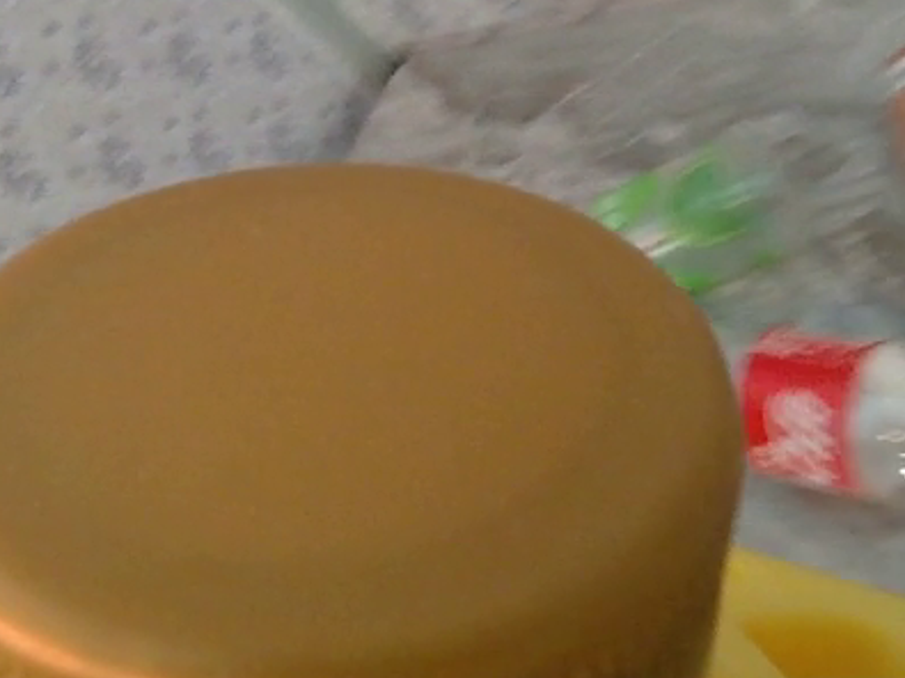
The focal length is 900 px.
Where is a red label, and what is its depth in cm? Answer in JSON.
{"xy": [798, 390], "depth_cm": 34.0}
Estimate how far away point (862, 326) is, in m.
0.402
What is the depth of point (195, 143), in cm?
82.3
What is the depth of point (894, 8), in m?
0.489
